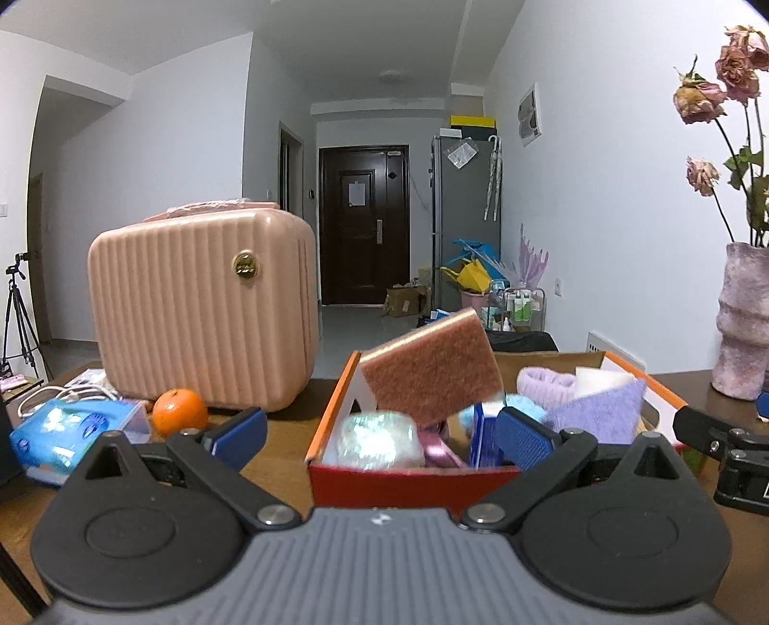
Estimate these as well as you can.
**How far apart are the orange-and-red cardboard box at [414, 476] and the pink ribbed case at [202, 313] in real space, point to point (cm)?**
28.8 centimetres.

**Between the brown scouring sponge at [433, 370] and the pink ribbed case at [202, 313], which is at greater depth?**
The pink ribbed case.

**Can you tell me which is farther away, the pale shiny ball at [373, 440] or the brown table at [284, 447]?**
The brown table.

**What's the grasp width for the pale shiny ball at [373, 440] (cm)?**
5.5 centimetres.

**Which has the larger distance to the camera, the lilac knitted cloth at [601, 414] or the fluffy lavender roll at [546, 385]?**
The fluffy lavender roll.

